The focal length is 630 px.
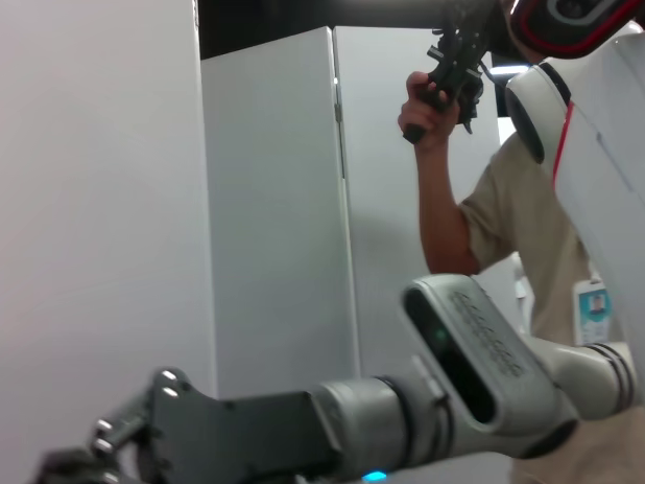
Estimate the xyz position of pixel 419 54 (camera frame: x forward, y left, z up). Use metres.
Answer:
(1.380, -0.207, 0.403)

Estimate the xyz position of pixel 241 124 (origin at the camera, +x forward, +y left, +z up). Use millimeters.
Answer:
(1396, 178, 257)

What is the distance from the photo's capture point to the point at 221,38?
3.289m

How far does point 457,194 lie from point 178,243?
0.703m

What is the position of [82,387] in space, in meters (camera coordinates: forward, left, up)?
(0.785, 0.295, -0.179)

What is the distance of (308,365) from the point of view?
1.282m

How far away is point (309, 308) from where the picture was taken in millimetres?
1298

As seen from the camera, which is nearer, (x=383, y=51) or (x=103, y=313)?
(x=103, y=313)

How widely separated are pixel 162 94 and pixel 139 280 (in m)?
0.253

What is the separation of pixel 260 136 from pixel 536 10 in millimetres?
1089

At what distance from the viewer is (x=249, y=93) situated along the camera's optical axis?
55.29 inches

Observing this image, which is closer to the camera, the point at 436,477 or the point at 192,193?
the point at 192,193

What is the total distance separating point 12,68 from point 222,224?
604mm

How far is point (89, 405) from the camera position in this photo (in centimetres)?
78.4

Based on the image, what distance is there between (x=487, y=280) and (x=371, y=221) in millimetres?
278

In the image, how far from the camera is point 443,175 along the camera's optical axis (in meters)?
1.027

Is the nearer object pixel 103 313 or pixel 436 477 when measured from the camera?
pixel 103 313

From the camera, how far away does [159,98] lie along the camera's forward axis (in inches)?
33.78

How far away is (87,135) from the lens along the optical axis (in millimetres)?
831

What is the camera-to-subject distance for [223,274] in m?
1.352

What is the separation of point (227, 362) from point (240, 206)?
330 mm
